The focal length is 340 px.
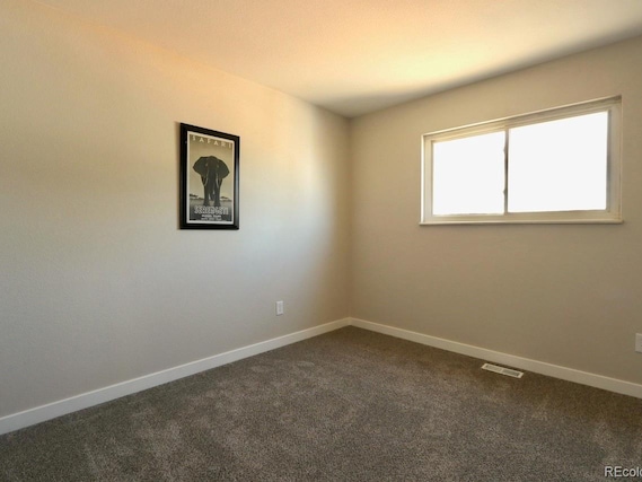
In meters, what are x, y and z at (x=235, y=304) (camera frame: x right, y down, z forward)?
(-0.71, 0.52, 2.78)

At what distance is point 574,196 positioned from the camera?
246 centimetres

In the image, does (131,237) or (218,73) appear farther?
(218,73)

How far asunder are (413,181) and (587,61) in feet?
4.81

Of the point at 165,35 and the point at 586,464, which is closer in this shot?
the point at 586,464

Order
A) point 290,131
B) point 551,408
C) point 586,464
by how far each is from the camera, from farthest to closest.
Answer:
1. point 290,131
2. point 551,408
3. point 586,464

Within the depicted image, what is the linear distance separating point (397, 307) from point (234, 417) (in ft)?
6.55

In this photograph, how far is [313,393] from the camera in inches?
86.9

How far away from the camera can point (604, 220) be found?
7.46ft

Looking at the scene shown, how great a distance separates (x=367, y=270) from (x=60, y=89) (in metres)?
2.92

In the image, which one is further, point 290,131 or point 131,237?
point 290,131

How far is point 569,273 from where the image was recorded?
2427 mm

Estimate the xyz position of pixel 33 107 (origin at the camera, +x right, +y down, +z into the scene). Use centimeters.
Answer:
(-158, -73, 183)

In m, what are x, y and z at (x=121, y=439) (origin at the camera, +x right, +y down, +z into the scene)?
(-1.02, 1.01, 1.70)

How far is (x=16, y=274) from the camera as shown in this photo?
1793 mm

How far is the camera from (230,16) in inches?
76.8

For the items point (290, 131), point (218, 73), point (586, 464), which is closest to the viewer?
point (586, 464)

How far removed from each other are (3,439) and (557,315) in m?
3.46

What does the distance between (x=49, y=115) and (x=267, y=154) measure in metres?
1.54

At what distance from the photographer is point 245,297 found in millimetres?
2849

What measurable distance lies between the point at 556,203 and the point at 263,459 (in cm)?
258

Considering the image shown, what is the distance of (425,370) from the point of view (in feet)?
8.52

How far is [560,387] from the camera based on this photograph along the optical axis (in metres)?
2.32
